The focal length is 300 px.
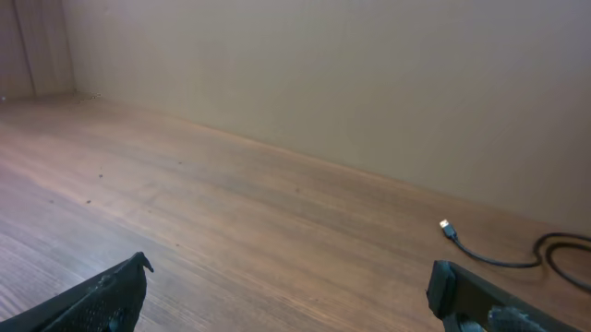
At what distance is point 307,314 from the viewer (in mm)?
302

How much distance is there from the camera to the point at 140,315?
27.8cm

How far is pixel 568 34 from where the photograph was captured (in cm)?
43.2

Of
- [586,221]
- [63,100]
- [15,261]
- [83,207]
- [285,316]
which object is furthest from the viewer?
[63,100]

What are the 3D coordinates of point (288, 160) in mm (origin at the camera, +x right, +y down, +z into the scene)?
(-8, -11, 639)

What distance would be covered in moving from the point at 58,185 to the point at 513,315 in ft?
1.839

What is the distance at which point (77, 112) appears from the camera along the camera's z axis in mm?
751

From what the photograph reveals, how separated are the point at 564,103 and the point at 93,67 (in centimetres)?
110.7

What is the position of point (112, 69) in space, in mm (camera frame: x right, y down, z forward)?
(-512, -272, 844)

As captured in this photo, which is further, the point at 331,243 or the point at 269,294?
the point at 331,243

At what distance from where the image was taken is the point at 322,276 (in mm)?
352

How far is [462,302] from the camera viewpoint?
0.265 feet

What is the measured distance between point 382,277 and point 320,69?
409 mm

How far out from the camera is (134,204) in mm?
434

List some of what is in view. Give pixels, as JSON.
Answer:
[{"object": "cable", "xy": [511, 266]}]

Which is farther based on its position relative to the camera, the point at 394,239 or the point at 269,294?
the point at 394,239

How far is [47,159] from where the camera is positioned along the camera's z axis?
52.1 cm

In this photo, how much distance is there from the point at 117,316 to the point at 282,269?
0.287 metres
